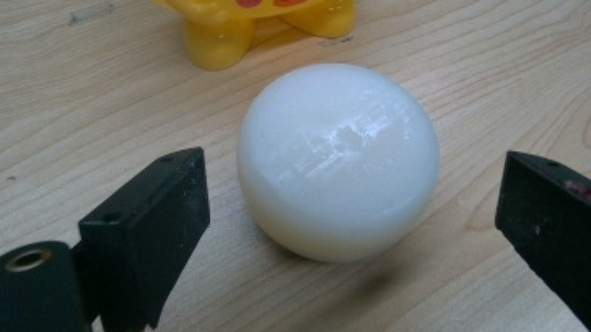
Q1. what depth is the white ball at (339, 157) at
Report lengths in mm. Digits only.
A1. 102

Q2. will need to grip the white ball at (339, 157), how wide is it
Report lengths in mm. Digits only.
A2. 62

